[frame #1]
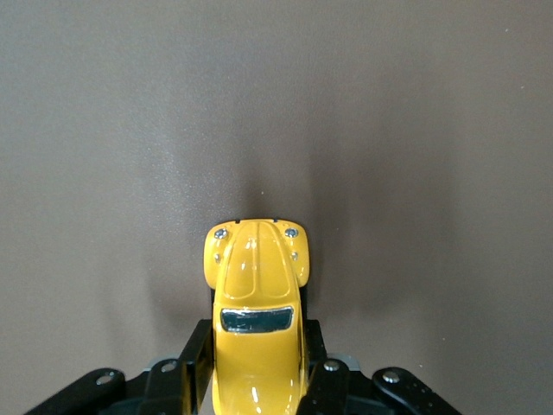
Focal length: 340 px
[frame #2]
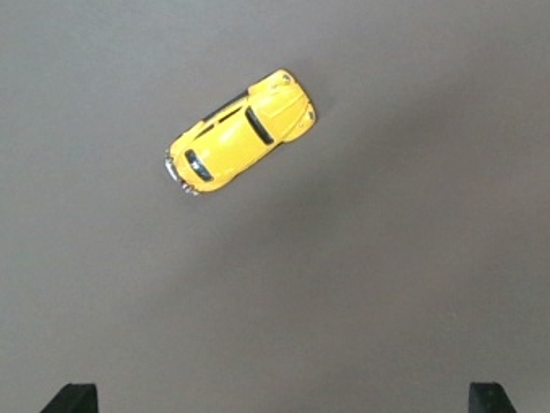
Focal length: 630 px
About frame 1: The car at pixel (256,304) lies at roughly 5 inches from the camera.
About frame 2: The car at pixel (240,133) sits 17 inches from the camera.
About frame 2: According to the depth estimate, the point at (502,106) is 18 inches from the camera.
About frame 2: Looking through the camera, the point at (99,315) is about 20 inches away.
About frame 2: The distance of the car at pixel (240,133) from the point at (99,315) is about 7 inches.
